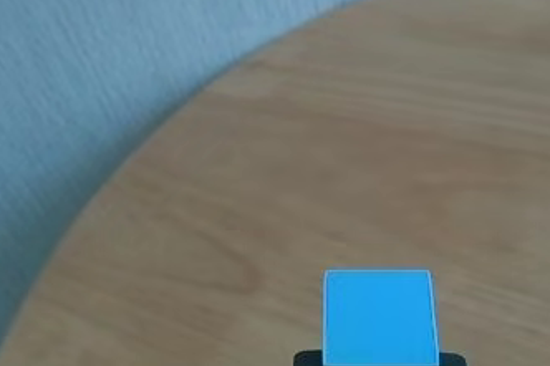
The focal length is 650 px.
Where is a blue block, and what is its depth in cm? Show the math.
Position in the image: (381, 328)
Endpoints: (323, 339), (436, 339)
Size in pixels = 436 − 323 = 113 px
Actual size ≈ 2.9 cm
Depth = focal length × actual size / size in pixels = 650 × 2.9 / 113 = 16.7 cm
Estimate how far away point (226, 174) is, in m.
0.327
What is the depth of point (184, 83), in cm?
38.5
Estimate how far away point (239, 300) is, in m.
0.272
